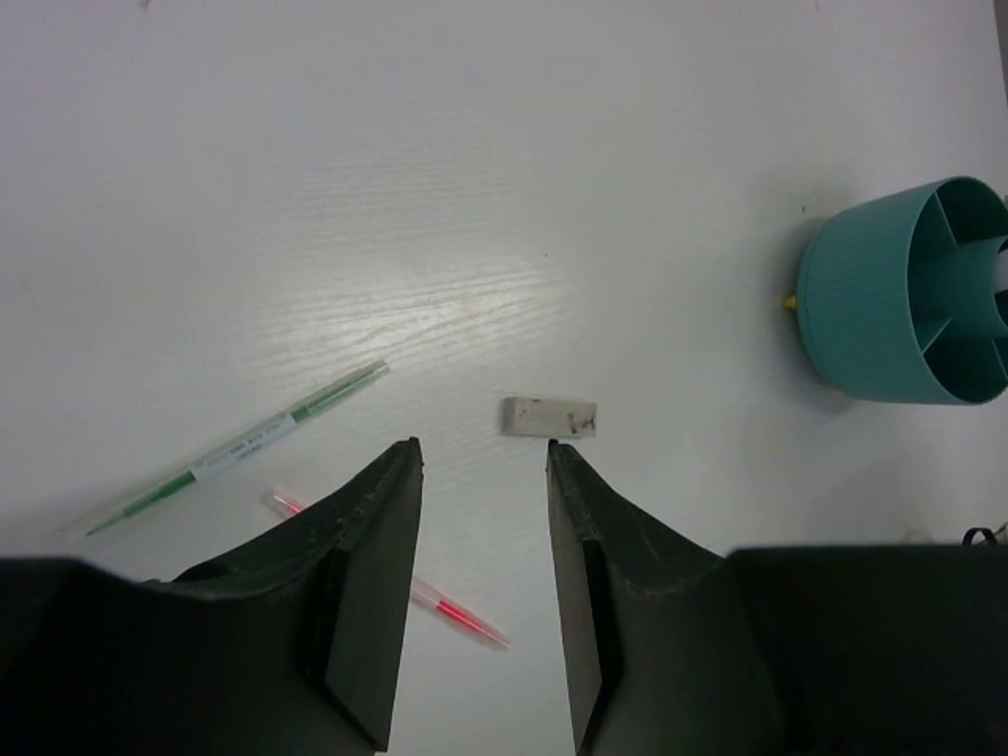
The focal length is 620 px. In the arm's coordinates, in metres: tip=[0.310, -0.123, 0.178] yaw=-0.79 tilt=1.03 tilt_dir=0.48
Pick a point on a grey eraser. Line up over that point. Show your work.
Grey eraser: at (547, 418)
Going straight down, the gripper lands at: (339, 446)
Offset right in the picture ≈ 0.113 m
Offset up in the picture ≈ 0.015 m
Picture right, in the arm's axes = (cos(yaw), sin(yaw)) = (cos(-0.79), sin(-0.79)) = (0.704, -0.710)
Picture up, in the arm's axes = (-sin(yaw), cos(yaw)) = (0.710, 0.704)
Move = offset right · picture right + offset up · picture up = 0.113 · (0.704, -0.710) + 0.015 · (0.710, 0.704) = (0.090, -0.070) m
Target = tip + move = (0.310, -0.123) + (0.090, -0.070) = (0.400, -0.193) m
Length of the move = √(0.090² + (-0.070)²) = 0.114 m
Lined up to begin with (within 0.02 m)? 0.114 ≥ 0.02, so no
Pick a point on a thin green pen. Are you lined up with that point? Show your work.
Thin green pen: at (331, 394)
Going straight down, the gripper lands at: (339, 446)
Offset right in the picture ≈ -0.005 m
Offset up in the picture ≈ 0.025 m
Picture right, in the arm's axes = (cos(yaw), sin(yaw)) = (cos(-0.79), sin(-0.79)) = (0.704, -0.710)
Picture up, in the arm's axes = (-sin(yaw), cos(yaw)) = (0.710, 0.704)
Move = offset right · picture right + offset up · picture up = -0.005 · (0.704, -0.710) + 0.025 · (0.710, 0.704) = (0.014, 0.021) m
Target = tip + move = (0.310, -0.123) + (0.014, 0.021) = (0.324, -0.102) m
Length of the move = √(0.014² + 0.021²) = 0.025 m
Lined up (within 0.02 m)? 0.025 ≥ 0.02, so no
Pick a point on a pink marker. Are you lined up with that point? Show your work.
Pink marker: at (463, 621)
Going straight down, the gripper lands at: (339, 446)
Offset right in the picture ≈ 0.067 m
Offset up in the picture ≈ -0.093 m
Picture right, in the arm's axes = (cos(yaw), sin(yaw)) = (cos(-0.79), sin(-0.79)) = (0.704, -0.710)
Picture up, in the arm's axes = (-sin(yaw), cos(yaw)) = (0.710, 0.704)
Move = offset right · picture right + offset up · picture up = 0.067 · (0.704, -0.710) + (-0.093) · (0.710, 0.704) = (-0.019, -0.113) m
Target = tip + move = (0.310, -0.123) + (-0.019, -0.113) = (0.291, -0.236) m
Length of the move = √((-0.019)² + (-0.113)²) = 0.115 m
Lined up (within 0.02 m)? 0.115 ≥ 0.02, so no
